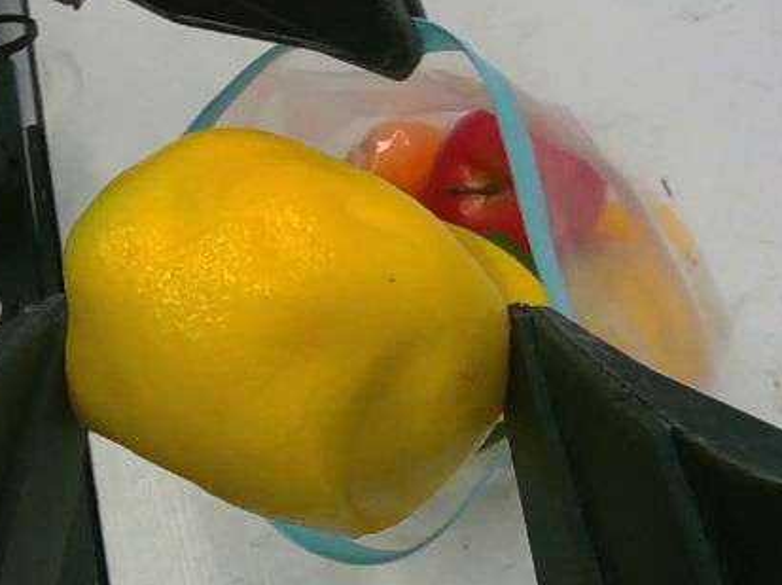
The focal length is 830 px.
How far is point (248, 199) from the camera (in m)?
0.118
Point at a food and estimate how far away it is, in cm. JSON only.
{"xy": [394, 152], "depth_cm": 37.6}
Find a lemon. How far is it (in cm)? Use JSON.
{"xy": [288, 351], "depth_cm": 11.1}
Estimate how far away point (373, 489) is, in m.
0.121
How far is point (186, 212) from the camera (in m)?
0.117
